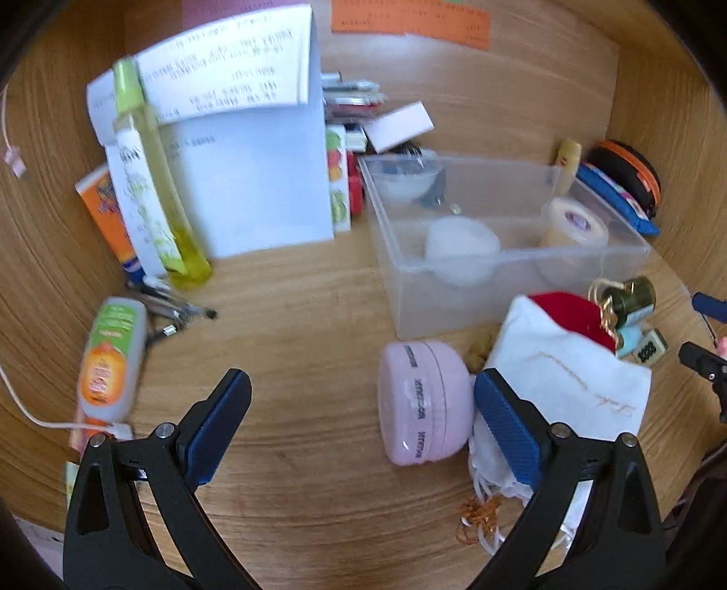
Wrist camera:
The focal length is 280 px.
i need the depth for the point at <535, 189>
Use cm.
27.8 centimeters.

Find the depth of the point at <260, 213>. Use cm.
24.1 centimeters.

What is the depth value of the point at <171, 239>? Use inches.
7.4 inches.

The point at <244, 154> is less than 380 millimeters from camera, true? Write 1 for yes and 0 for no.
1

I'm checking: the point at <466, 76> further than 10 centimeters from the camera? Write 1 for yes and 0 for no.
1

